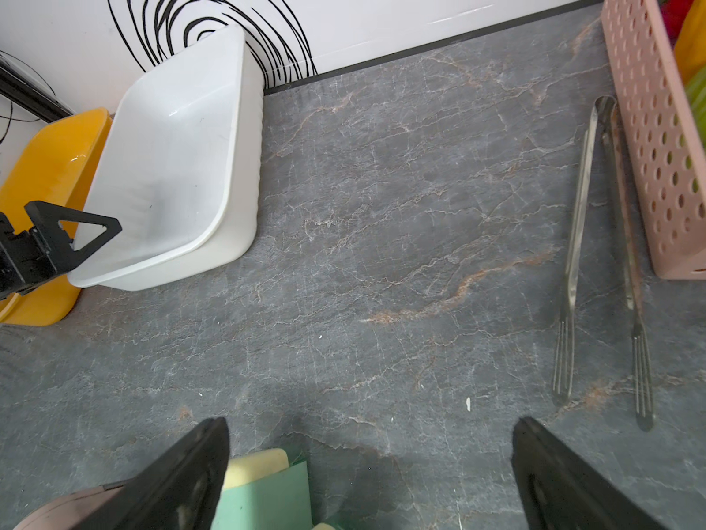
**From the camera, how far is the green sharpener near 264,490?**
198 millimeters

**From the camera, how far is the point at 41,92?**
629 millimeters

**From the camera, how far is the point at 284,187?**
385 millimeters

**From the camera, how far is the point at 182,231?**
429 millimeters

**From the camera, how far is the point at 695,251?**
159 millimeters

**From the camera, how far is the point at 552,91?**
283 millimeters

